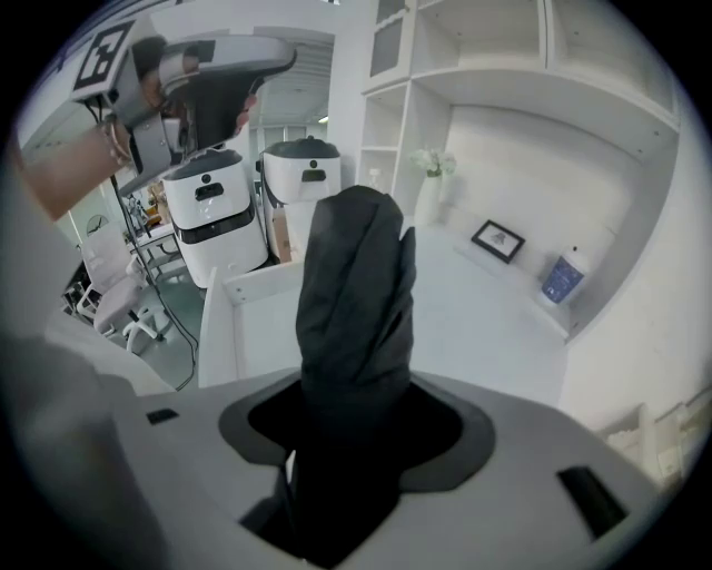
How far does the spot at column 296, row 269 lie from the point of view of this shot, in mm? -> ~438 mm
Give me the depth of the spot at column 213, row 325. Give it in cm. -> ~24.7 cm
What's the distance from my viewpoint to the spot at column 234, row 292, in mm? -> ~380 mm
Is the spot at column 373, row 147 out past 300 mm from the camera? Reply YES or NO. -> YES
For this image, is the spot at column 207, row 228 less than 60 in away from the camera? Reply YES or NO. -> YES
